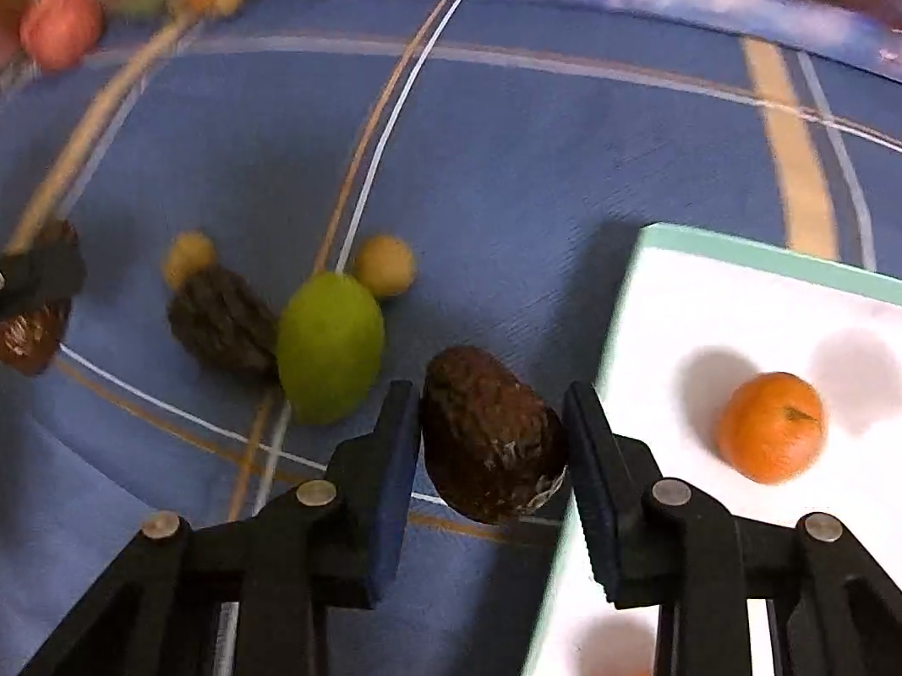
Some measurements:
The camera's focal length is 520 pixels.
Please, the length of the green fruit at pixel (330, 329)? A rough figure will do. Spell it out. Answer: five centimetres
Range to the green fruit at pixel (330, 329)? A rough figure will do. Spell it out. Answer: sixteen centimetres
